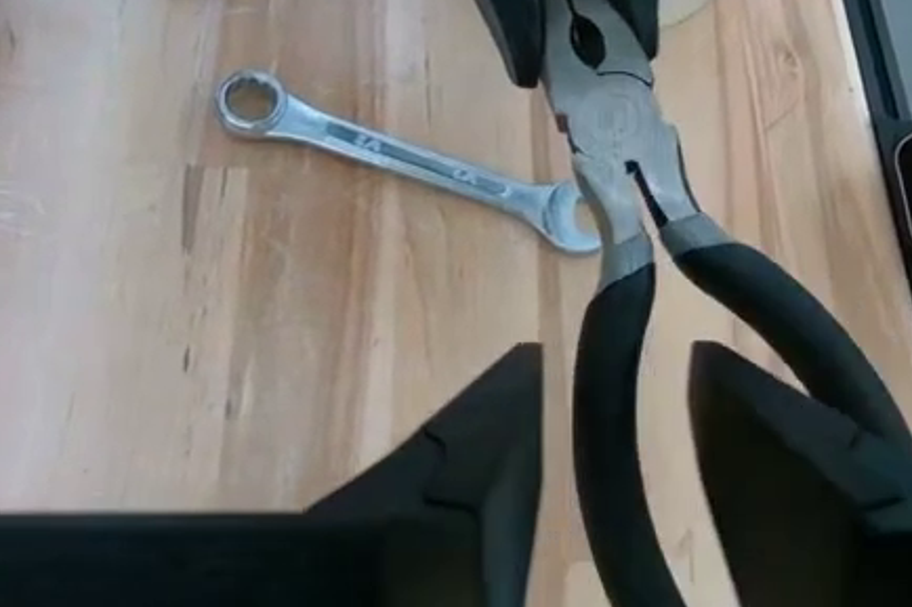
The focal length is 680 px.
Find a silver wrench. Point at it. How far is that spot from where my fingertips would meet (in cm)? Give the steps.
Where the fingertips would meet: pixel (623, 380), depth ≈ 11.0 cm
Silver wrench: pixel (408, 160), depth ≈ 21.5 cm
Ahead = object depth - fingertip depth = 21.5 - 11.0 = 10.5 cm
Right of the fingertips ≈ -5.8 cm
Down from the fingertips ≈ -5.1 cm
Straight-line distance = √(ahead² + right² + down²) = √(10.5² + (-5.8)² + (-5.1)²) = 13.0 cm
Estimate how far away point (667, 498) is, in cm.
20.3
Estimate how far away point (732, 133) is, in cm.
25.5
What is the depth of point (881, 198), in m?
0.261
